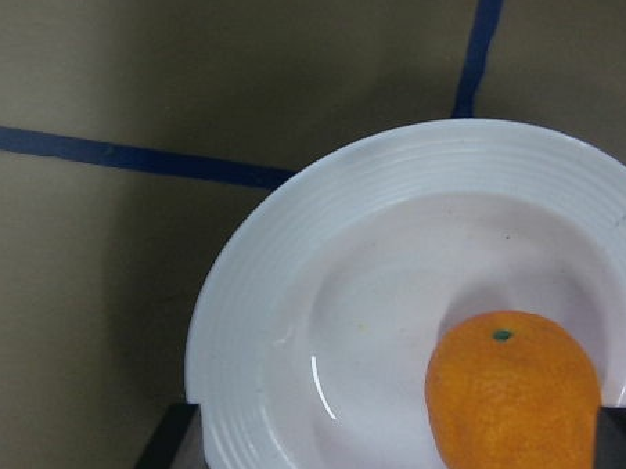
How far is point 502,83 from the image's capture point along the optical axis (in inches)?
10.22

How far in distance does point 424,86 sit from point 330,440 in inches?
6.52

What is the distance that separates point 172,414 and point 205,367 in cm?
12.2

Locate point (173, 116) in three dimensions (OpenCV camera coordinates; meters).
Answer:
(-0.055, -0.047, 0.257)

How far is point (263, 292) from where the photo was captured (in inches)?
10.14

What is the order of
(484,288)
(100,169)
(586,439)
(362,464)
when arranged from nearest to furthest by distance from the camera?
1. (586,439)
2. (100,169)
3. (484,288)
4. (362,464)

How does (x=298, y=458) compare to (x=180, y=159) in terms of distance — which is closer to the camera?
(x=180, y=159)

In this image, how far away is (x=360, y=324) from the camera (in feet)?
0.946

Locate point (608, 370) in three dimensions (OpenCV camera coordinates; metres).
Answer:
(0.134, 0.062, 0.289)

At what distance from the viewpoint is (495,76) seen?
0.258 m

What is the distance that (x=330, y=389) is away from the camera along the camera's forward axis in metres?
0.296

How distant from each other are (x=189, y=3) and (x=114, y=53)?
3.5cm

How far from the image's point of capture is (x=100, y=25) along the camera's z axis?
24.2 cm

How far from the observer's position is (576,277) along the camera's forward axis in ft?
0.903

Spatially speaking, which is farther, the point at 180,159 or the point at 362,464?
the point at 362,464

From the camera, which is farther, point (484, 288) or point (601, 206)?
point (484, 288)

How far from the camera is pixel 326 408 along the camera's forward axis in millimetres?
298

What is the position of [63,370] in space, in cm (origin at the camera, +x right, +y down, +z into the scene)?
(-11.2, 6.1, 29.6)

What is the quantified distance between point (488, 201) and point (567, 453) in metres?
0.100

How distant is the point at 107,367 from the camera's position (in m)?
0.297

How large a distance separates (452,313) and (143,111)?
0.159 m

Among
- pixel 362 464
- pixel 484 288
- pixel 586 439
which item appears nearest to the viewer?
pixel 586 439
